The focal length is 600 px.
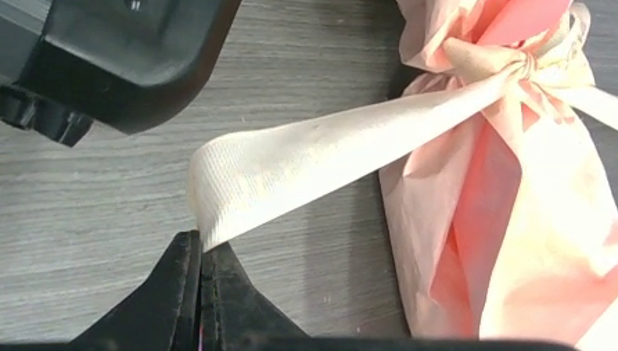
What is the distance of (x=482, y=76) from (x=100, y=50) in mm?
193

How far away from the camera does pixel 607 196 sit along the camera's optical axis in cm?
34.5

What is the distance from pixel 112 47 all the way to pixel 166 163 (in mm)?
127

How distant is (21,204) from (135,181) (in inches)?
1.94

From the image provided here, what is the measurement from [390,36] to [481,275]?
0.135 metres

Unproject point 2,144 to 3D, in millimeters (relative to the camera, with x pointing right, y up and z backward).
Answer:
(-117, 12, -213)

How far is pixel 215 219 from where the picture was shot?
13.3cm

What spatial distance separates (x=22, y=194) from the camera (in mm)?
221

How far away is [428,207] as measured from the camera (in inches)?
12.54

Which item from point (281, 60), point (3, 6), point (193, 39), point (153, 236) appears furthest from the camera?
point (281, 60)

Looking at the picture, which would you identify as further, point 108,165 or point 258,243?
point 258,243

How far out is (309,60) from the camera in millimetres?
307

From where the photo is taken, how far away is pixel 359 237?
345 millimetres

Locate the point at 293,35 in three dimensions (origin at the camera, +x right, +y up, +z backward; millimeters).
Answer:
(-9, 69, -298)

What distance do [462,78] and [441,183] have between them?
0.054 metres

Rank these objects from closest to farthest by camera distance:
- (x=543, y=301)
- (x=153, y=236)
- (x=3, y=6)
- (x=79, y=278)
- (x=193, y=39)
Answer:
(x=3, y=6) < (x=193, y=39) < (x=79, y=278) < (x=153, y=236) < (x=543, y=301)

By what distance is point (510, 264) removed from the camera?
31.9 centimetres

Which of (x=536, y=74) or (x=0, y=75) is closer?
(x=0, y=75)

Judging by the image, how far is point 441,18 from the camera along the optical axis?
10.37 inches

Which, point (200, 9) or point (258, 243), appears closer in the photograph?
point (200, 9)

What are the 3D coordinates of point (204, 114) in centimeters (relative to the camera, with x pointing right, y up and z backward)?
(-4.8, 2.8, -27.0)

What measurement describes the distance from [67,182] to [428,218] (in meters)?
0.181

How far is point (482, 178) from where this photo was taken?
0.308 meters
